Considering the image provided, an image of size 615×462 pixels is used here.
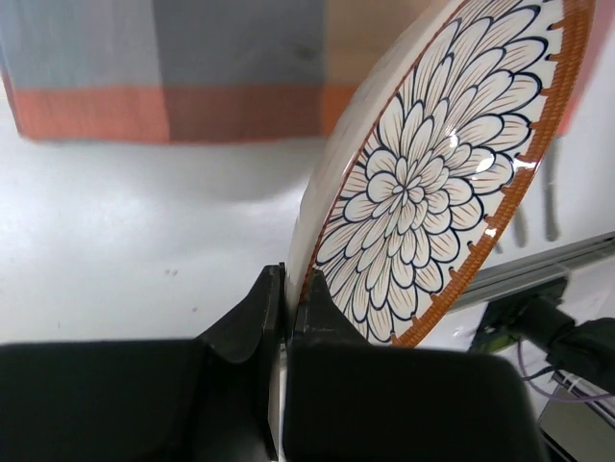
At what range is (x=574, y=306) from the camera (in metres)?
0.66

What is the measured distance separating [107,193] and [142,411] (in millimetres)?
228

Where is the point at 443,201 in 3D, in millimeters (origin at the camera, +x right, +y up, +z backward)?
(77, 19, -213)

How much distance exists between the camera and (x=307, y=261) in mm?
111

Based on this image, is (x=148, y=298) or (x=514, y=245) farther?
(x=514, y=245)

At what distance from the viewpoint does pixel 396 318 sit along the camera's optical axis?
218mm

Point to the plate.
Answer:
(423, 183)

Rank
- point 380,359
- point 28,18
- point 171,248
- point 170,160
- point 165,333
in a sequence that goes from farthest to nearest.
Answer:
point 165,333
point 171,248
point 170,160
point 28,18
point 380,359

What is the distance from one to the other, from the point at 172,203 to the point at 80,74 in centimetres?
8.9

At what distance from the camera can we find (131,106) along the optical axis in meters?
0.21

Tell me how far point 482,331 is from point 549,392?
40.9 centimetres

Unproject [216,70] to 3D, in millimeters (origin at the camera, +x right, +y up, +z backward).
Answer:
(-54, 96, -221)

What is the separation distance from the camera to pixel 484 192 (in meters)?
0.21

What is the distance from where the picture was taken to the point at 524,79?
0.19 meters

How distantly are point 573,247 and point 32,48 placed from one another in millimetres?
685

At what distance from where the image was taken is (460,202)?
214 millimetres

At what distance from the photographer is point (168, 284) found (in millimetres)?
276
